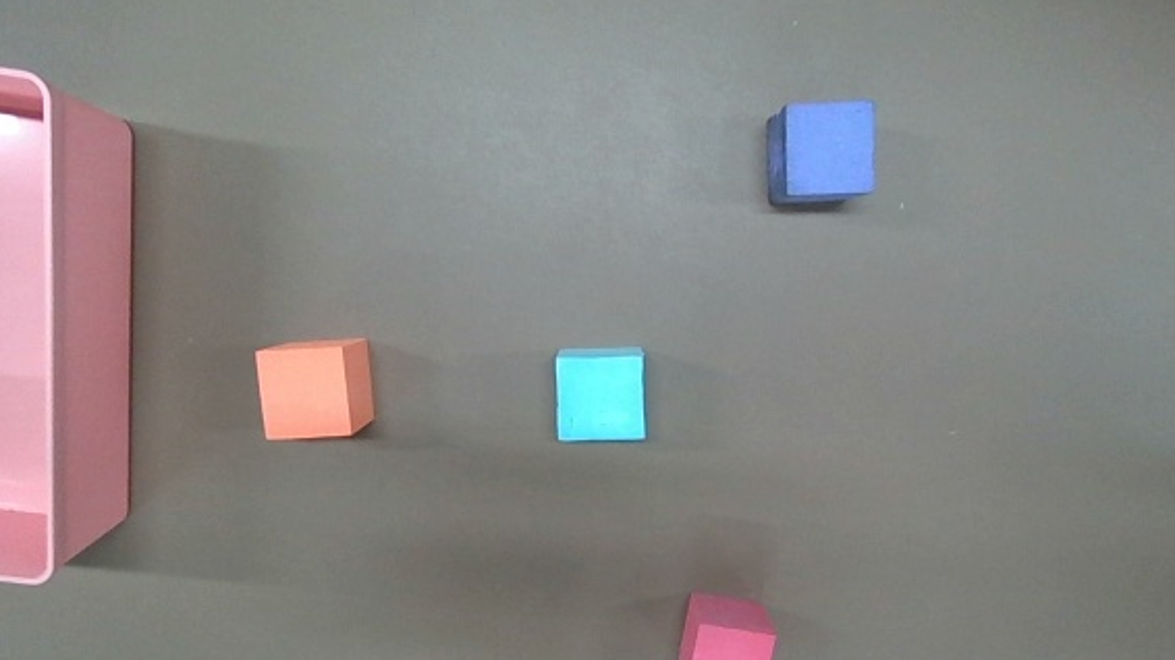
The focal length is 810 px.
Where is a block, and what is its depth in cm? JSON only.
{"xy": [314, 382], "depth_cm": 54.9}
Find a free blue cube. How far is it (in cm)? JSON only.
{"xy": [600, 380], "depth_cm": 55.7}
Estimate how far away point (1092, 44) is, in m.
0.577
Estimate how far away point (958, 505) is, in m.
0.642
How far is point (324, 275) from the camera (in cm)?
59.5
